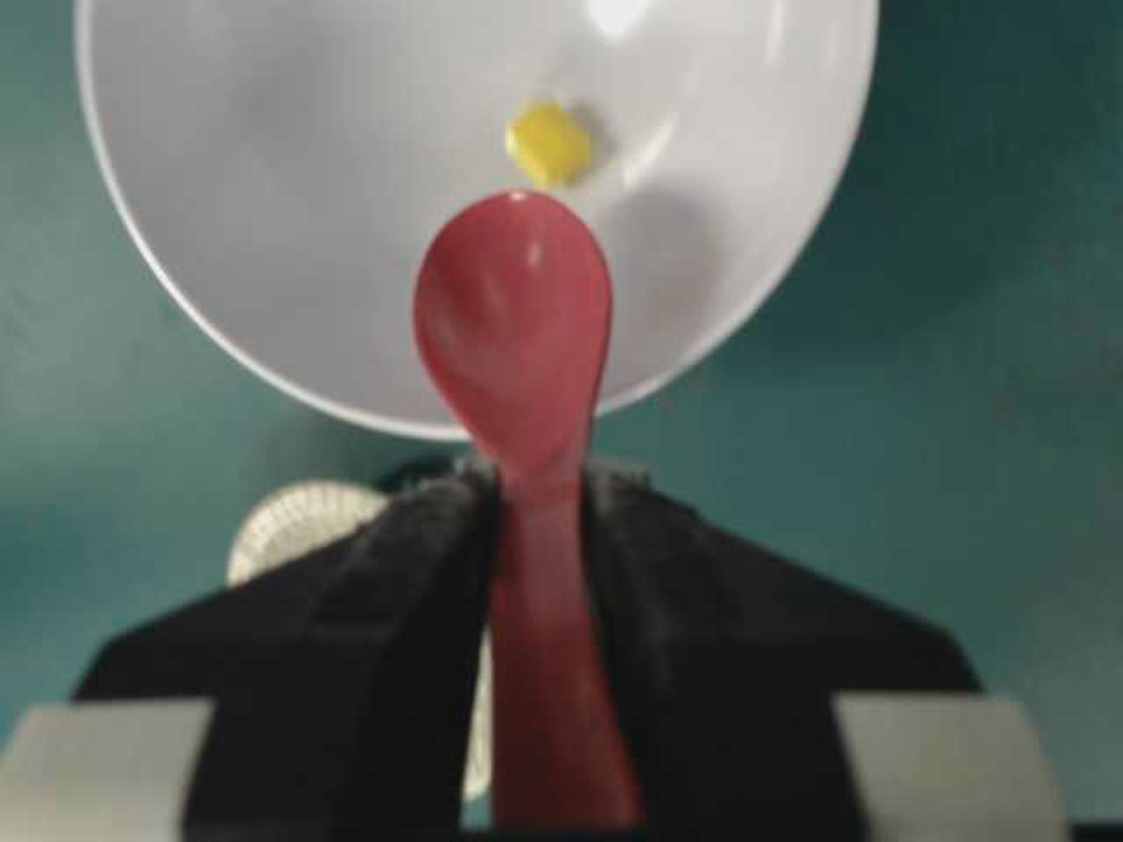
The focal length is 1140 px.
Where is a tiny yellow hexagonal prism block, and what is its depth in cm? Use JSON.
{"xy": [548, 141], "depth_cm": 23.0}
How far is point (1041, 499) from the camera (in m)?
0.239
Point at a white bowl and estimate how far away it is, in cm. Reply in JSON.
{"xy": [286, 144], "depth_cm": 22.6}
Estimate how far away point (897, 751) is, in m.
0.073
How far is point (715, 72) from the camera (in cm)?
21.2
